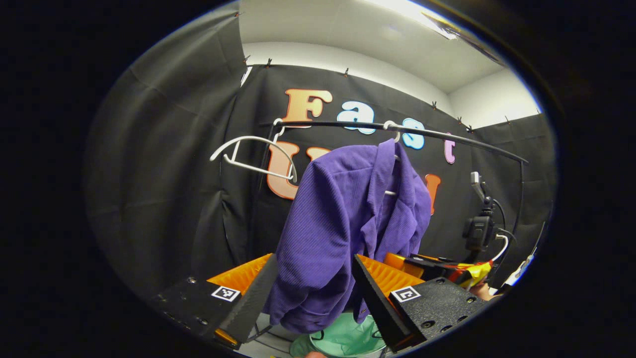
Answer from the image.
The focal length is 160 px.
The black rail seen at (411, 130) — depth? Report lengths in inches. 12.5 inches
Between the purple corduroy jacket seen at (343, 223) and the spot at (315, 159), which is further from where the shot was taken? the spot at (315, 159)
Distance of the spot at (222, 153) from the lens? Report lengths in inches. 29.4 inches
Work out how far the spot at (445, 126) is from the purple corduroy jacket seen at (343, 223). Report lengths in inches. 46.7 inches
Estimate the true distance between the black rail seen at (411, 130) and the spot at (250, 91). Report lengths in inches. 37.3 inches
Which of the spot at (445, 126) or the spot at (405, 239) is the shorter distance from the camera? the spot at (405, 239)
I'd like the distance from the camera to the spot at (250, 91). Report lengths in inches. 30.9 inches
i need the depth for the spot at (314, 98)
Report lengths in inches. 31.7 inches
